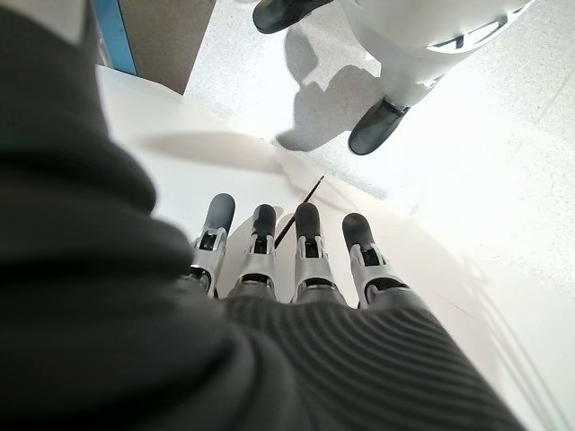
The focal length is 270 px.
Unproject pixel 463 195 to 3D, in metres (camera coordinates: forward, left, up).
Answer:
(0.541, -0.399, 0.044)

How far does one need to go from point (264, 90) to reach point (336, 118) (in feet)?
0.555

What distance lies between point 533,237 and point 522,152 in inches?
6.81

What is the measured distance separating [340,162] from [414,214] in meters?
0.192

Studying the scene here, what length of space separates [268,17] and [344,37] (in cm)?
15.4

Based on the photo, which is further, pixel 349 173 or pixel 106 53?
pixel 349 173

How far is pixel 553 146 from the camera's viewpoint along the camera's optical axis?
1.553ft

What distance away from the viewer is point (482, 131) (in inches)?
19.82

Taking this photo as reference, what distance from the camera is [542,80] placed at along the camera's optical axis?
1.490 ft

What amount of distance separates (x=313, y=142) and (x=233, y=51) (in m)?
0.265

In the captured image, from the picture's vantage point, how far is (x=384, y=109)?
51.0 centimetres

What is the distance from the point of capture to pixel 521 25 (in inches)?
17.45

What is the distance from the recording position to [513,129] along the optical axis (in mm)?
487

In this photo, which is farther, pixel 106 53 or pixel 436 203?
pixel 436 203

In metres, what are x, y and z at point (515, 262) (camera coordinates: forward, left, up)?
(0.546, -0.514, -0.093)

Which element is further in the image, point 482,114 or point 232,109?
point 232,109

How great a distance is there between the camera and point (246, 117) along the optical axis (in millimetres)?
617

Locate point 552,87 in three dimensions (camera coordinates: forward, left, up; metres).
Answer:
(0.452, -0.500, 0.226)

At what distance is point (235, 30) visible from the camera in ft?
1.899

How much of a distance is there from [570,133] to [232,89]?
0.649m

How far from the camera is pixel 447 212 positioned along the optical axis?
0.556 meters
